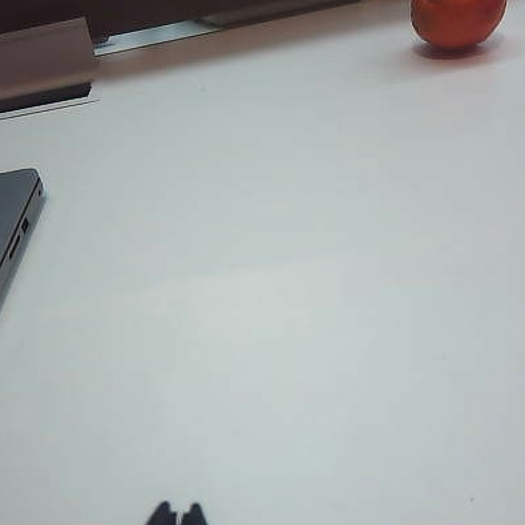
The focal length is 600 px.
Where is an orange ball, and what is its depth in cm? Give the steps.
Location: (456, 11)
Opposite edges: (411, 13), (503, 13)
Apparent span = 503 - 411 = 92 px
Physical span ≈ 7.4 cm
Depth = focal length · physical span / apparent span = 600 · 7.4 / 92 = 48.3 cm
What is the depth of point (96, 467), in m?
0.25
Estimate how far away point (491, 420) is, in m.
0.24
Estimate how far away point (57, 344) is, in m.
0.32
